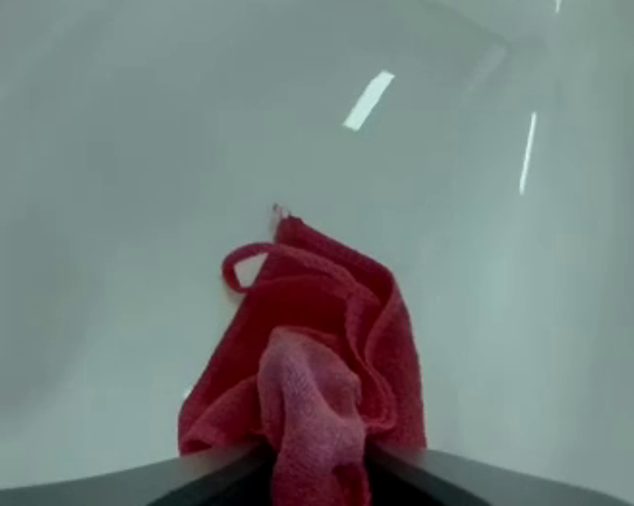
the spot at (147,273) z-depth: 127 millimeters
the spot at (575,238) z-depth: 119 millimeters
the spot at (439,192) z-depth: 147 millimeters
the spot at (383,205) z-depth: 145 millimeters
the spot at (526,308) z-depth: 115 millimeters
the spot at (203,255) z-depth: 132 millimeters
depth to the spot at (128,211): 132 millimeters
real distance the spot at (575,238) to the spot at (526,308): 48 millimeters
